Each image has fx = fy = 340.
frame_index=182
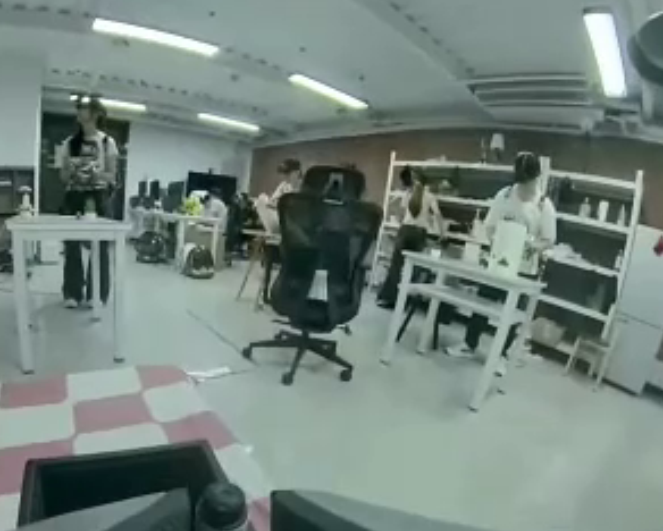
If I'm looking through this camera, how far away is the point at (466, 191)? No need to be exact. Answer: approximately 4.5 m
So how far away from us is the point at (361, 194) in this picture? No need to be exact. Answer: approximately 1.8 m
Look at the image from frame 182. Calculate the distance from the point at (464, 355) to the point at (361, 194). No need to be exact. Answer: approximately 1.9 m
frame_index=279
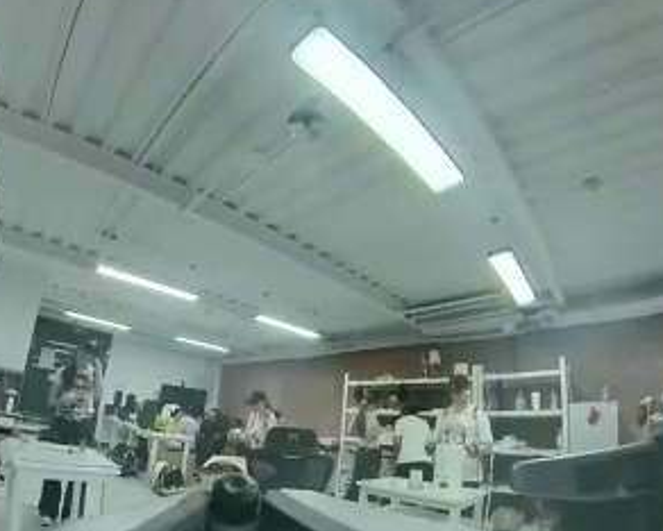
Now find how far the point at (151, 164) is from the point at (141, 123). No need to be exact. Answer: approximately 0.4 m
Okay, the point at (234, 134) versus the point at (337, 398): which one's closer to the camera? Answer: the point at (234, 134)
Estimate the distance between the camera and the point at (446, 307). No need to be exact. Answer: approximately 4.5 m
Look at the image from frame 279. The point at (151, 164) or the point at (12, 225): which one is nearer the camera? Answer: the point at (151, 164)
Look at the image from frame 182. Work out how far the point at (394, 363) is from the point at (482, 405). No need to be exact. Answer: approximately 0.6 m
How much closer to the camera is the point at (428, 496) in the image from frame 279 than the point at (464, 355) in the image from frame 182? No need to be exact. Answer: 0.9 m
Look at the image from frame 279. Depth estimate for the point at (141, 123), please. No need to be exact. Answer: approximately 2.0 m
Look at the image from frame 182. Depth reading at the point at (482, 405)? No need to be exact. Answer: approximately 2.0 m
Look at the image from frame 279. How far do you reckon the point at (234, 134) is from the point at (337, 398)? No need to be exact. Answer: approximately 4.1 m
